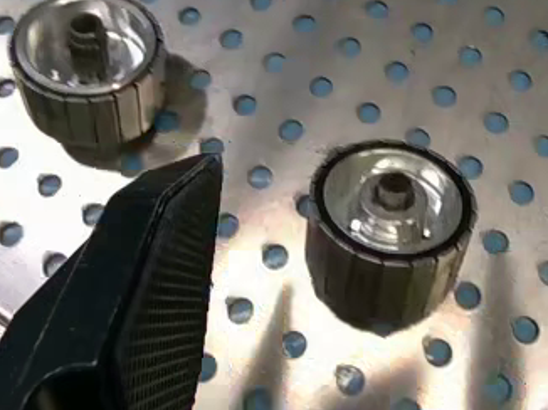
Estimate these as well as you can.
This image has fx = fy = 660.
In reality, the metal roller near [394, 207] is 3.3 centimetres wide.
